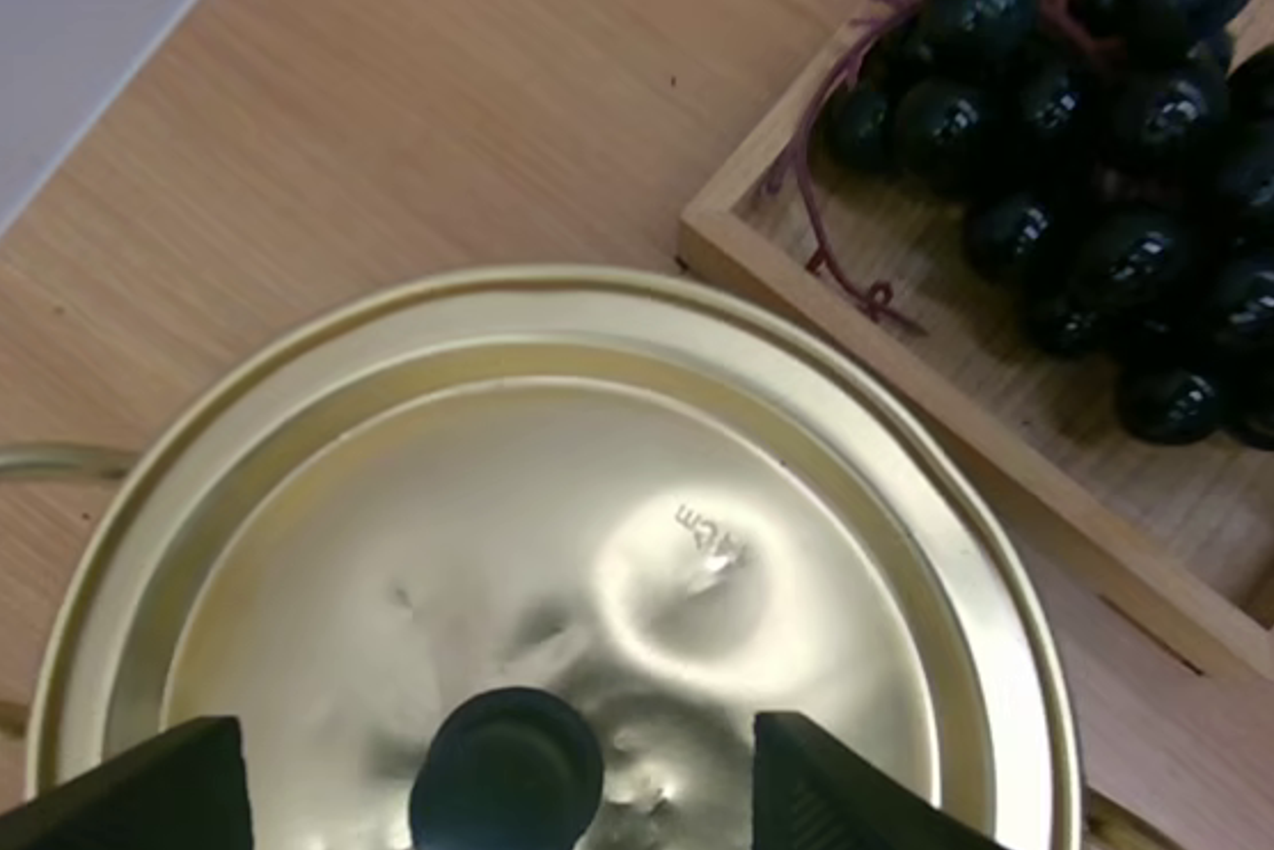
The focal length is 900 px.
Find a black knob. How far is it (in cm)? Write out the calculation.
Position in the image: (509, 793)
Opposite edges: (426, 756), (582, 834)
Size in pixels = √((582 - 426)² + (834 - 756)²) = 174 px
Real size ≈ 2.5 cm
Depth = focal length · real size / size in pixels = 900 · 2.5 / 174 = 12.9 cm
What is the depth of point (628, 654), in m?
0.146
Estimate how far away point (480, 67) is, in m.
0.232
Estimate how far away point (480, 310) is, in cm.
15.1
